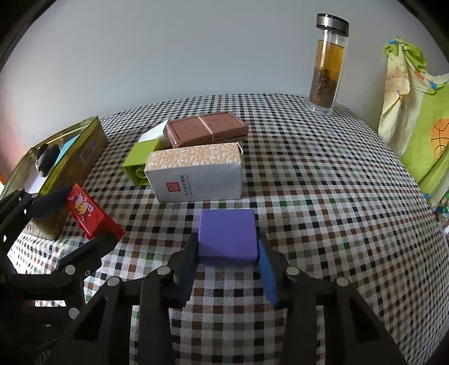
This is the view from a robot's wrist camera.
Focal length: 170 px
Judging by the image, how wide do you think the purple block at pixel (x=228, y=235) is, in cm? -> 3.6 centimeters
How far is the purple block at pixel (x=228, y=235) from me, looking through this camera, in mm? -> 106 millimeters
